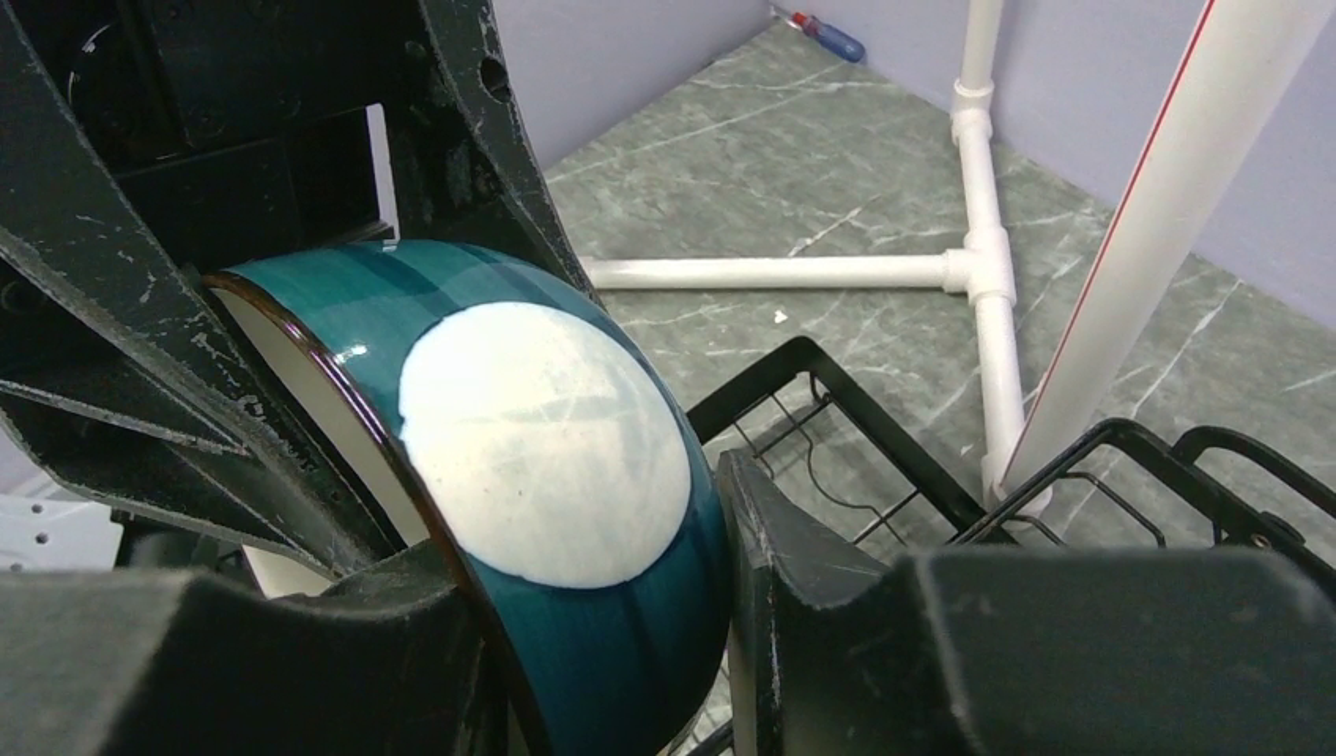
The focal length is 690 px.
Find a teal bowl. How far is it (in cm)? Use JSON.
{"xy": [489, 402], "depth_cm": 8.7}
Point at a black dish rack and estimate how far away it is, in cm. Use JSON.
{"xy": [1250, 528], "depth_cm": 20.5}
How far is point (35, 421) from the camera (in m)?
0.120
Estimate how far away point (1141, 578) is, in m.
0.034
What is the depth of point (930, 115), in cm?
66.1
